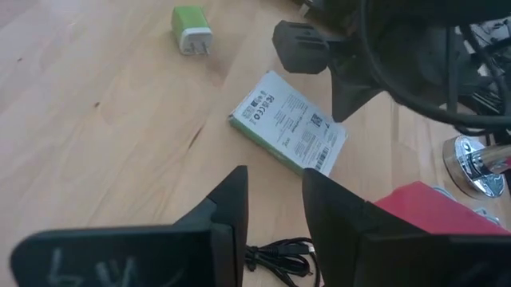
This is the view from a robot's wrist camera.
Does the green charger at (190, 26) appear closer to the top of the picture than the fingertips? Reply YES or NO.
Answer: YES
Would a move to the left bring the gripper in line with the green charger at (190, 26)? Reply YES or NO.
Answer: YES
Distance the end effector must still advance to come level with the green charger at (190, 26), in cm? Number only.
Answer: 18.8
